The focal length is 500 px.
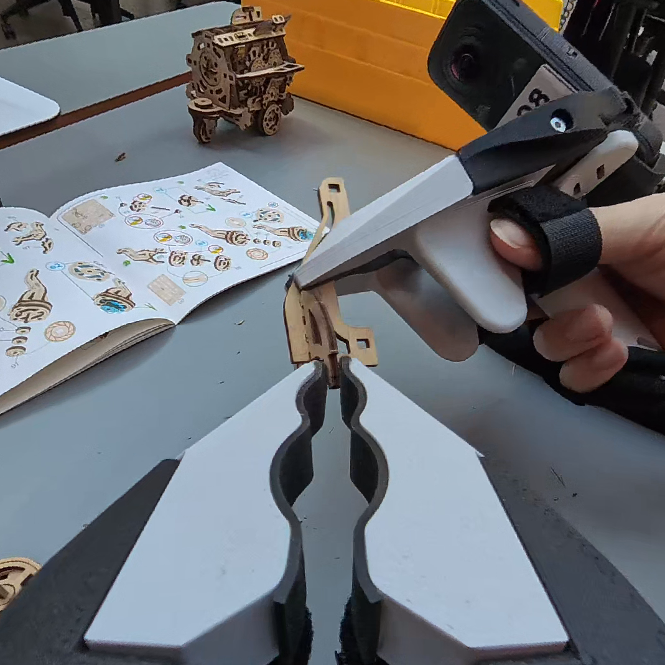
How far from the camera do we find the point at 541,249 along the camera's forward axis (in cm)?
16.8

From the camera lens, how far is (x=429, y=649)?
0.06 metres

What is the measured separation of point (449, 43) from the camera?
25.7cm

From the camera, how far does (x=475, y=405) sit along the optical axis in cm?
28.0

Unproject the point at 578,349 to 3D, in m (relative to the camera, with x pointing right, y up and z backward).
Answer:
(0.097, -0.009, -0.195)

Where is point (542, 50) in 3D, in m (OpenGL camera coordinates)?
(0.091, 0.116, -0.237)

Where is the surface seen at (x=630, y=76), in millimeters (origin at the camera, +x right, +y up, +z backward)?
(1064, 871, -1936)

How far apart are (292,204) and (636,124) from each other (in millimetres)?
254

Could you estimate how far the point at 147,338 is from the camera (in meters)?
0.29

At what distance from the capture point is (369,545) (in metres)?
0.07

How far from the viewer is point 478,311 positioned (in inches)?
6.63

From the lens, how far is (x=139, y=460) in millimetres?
229

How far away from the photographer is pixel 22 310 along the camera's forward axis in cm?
27.1
